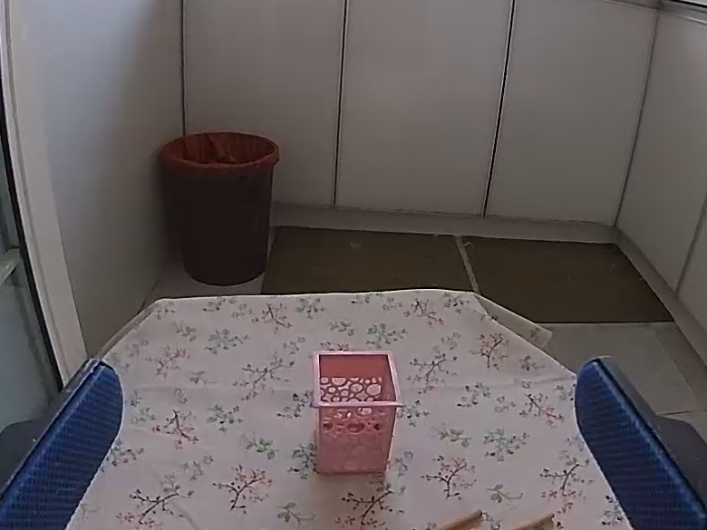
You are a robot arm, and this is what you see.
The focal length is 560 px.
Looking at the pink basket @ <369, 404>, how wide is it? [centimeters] 7.2 centimeters
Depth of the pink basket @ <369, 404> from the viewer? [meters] 0.465 meters
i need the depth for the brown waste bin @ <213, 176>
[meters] 1.137 meters
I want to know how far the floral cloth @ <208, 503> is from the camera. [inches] 18.0 inches
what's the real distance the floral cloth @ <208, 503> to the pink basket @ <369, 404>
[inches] 7.2 inches
